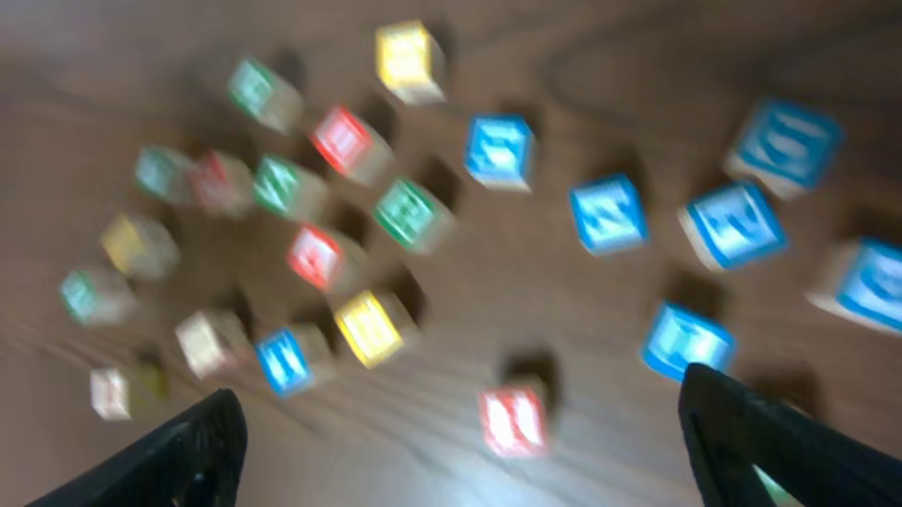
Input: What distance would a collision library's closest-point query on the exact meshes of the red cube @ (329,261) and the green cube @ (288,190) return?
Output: 15 millimeters
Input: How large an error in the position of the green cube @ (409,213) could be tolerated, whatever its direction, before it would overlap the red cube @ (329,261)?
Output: 27 millimeters
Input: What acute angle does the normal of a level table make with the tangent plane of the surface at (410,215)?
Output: 89°
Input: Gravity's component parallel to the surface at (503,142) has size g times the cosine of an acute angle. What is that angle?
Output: 89°
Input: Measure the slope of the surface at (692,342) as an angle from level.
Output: 1°
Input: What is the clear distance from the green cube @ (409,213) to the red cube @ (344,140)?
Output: 30 millimeters
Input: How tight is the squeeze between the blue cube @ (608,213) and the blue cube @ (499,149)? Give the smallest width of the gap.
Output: 25 millimeters
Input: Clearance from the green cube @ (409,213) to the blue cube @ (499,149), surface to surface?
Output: 24 millimeters
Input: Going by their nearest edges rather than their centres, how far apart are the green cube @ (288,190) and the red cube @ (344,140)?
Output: 17 millimeters
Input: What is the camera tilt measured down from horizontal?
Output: 71°
